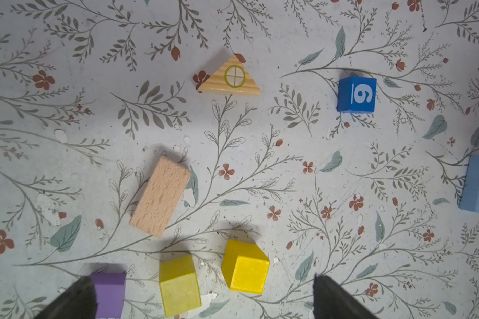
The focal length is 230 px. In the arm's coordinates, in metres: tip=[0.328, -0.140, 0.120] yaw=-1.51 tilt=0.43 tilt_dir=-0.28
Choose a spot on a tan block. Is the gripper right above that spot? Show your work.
Tan block: pixel (163, 192)
Going straight down, the gripper lands at: (185, 208)
Gap right in the image ≈ -0.019 m
Gap up in the image ≈ 0.018 m
Image right, in the arm's axes = (cos(yaw), sin(yaw)) = (cos(-1.51), sin(-1.51)) = (0.061, -0.998)
Image up, in the arm's axes = (-sin(yaw), cos(yaw)) = (0.998, 0.061)
Move = gap right · image right + gap up · image up = -0.019 · (0.061, -0.998) + 0.018 · (0.998, 0.061) = (0.017, 0.020) m
Goal = tip + move = (0.328, -0.140) + (0.017, 0.020) = (0.345, -0.120) m
Length of the move = √(0.017² + 0.020²) = 0.026 m
Lined up (within 0.02 m)? 0.026 ≥ 0.02, so no
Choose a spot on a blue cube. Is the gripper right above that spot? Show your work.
Blue cube: pixel (355, 87)
Going straight down, the gripper lands at: (185, 208)
Gap right in the image ≈ 0.160 m
Gap up in the image ≈ 0.105 m
Image right, in the arm's axes = (cos(yaw), sin(yaw)) = (cos(-1.51), sin(-1.51)) = (0.061, -0.998)
Image up, in the arm's axes = (-sin(yaw), cos(yaw)) = (0.998, 0.061)
Move = gap right · image right + gap up · image up = 0.160 · (0.061, -0.998) + 0.105 · (0.998, 0.061) = (0.115, -0.153) m
Goal = tip + move = (0.328, -0.140) + (0.115, -0.153) = (0.443, -0.293) m
Length of the move = √(0.115² + (-0.153)²) = 0.191 m
Lined up (within 0.02 m)? 0.191 ≥ 0.02, so no
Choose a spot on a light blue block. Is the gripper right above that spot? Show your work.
Light blue block: pixel (474, 202)
Going straight down, the gripper lands at: (185, 208)
Gap right in the image ≈ 0.320 m
Gap up in the image ≈ -0.004 m
Image right, in the arm's axes = (cos(yaw), sin(yaw)) = (cos(-1.51), sin(-1.51)) = (0.061, -0.998)
Image up, in the arm's axes = (-sin(yaw), cos(yaw)) = (0.998, 0.061)
Move = gap right · image right + gap up · image up = 0.320 · (0.061, -0.998) + (-0.004) · (0.998, 0.061) = (0.016, -0.320) m
Goal = tip + move = (0.328, -0.140) + (0.016, -0.320) = (0.344, -0.460) m
Length of the move = √(0.016² + (-0.320)²) = 0.320 m
Lined up (within 0.02 m)? 0.320 ≥ 0.02, so no
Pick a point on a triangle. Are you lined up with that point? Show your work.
Triangle: pixel (232, 80)
Going straight down, the gripper lands at: (185, 208)
Gap right in the image ≈ 0.040 m
Gap up in the image ≈ 0.106 m
Image right, in the arm's axes = (cos(yaw), sin(yaw)) = (cos(-1.51), sin(-1.51)) = (0.061, -0.998)
Image up, in the arm's axes = (-sin(yaw), cos(yaw)) = (0.998, 0.061)
Move = gap right · image right + gap up · image up = 0.040 · (0.061, -0.998) + 0.106 · (0.998, 0.061) = (0.108, -0.033) m
Goal = tip + move = (0.328, -0.140) + (0.108, -0.033) = (0.436, -0.173) m
Length of the move = √(0.108² + (-0.033)²) = 0.113 m
Lined up (within 0.02 m)? 0.113 ≥ 0.02, so no
